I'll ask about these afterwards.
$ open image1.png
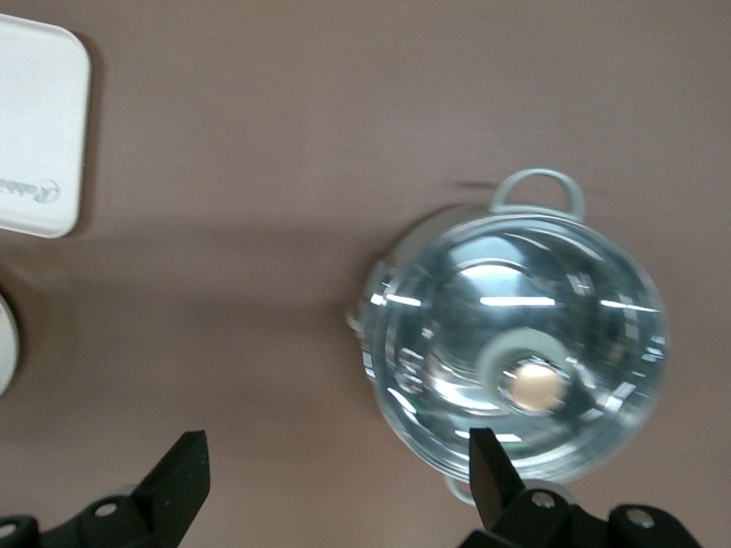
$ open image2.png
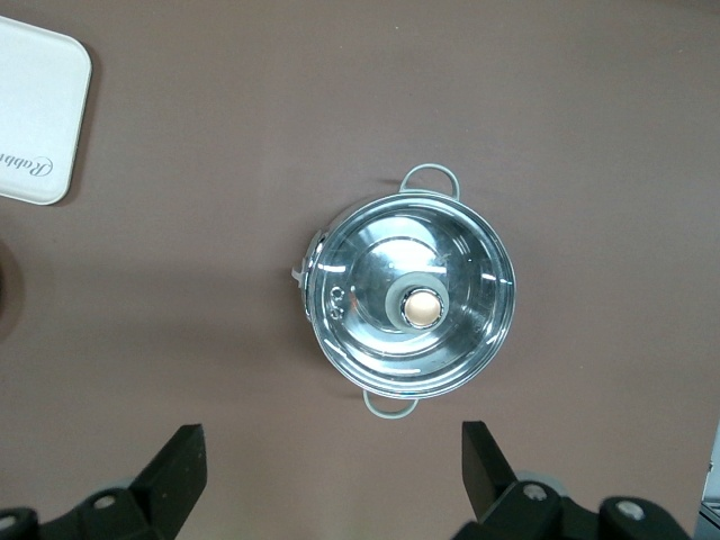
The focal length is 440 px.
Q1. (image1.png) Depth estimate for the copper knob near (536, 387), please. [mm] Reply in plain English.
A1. The copper knob near (536, 387) lies at roughly 317 mm from the camera.

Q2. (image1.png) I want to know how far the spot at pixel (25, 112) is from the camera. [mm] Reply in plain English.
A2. In camera coordinates, the spot at pixel (25, 112) has a depth of 467 mm.

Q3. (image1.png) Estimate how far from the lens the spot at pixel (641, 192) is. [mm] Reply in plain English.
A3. Relative to the camera, the spot at pixel (641, 192) sits at a depth of 462 mm.

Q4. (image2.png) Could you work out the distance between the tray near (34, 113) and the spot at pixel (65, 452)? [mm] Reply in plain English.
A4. The distance separating the tray near (34, 113) and the spot at pixel (65, 452) is roughly 476 mm.

